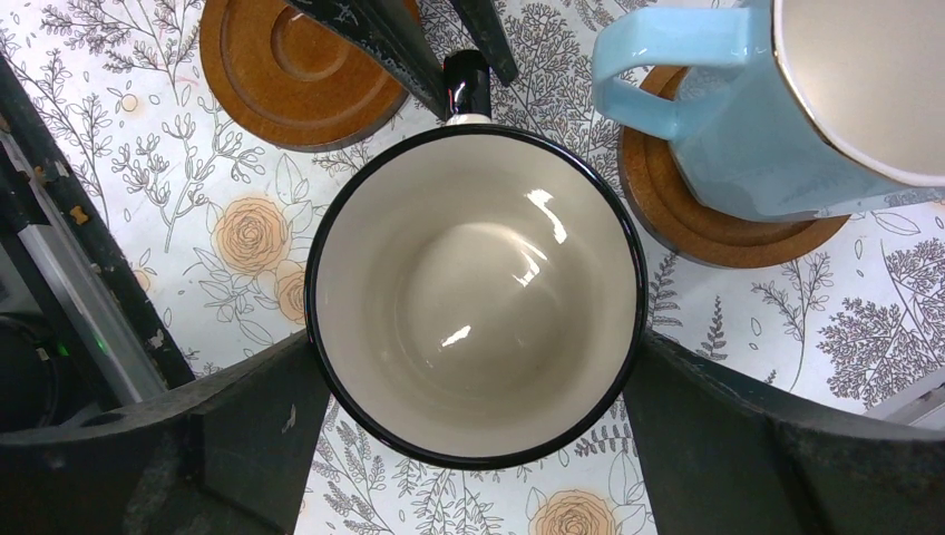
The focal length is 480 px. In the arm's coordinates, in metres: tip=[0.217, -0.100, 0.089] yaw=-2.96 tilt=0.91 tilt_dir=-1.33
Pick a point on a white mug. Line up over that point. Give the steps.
White mug: pixel (477, 273)
Where the gripper would land: (474, 332)
Offset right in the picture ≈ 0.001 m
Offset up in the picture ≈ 0.018 m
Picture right, in the arm's axes = (cos(yaw), sin(yaw)) = (cos(-2.96), sin(-2.96)) = (-0.984, -0.181)
Picture up, in the arm's axes = (-sin(yaw), cos(yaw)) = (0.181, -0.984)
Move = offset right × picture right + offset up × picture up = 0.001 × (-0.984, -0.181) + 0.018 × (0.181, -0.984) = (0.002, -0.018) m
Target = tip + move = (0.217, -0.100) + (0.002, -0.018) = (0.219, -0.118) m
Length of the move = √(0.002² + (-0.018)²) = 0.018 m
Lined up before the move (within 0.02 m)? 0.018 < 0.02, so yes
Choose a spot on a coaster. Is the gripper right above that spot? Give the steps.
Coaster: pixel (723, 240)
Where the gripper would land: (474, 332)
Offset right in the picture ≈ 0.106 m
Offset up in the picture ≈ 0.034 m
Picture right, in the arm's axes = (cos(yaw), sin(yaw)) = (cos(-2.96), sin(-2.96)) = (-0.984, -0.181)
Picture up, in the arm's axes = (-sin(yaw), cos(yaw)) = (0.181, -0.984)
Move = offset right × picture right + offset up × picture up = 0.106 × (-0.984, -0.181) + 0.034 × (0.181, -0.984) = (-0.098, -0.053) m
Target = tip + move = (0.217, -0.100) + (-0.098, -0.053) = (0.119, -0.153) m
Length of the move = √((-0.098)² + (-0.053)²) = 0.111 m
Lined up (within 0.02 m)? 0.111 ≥ 0.02, so no
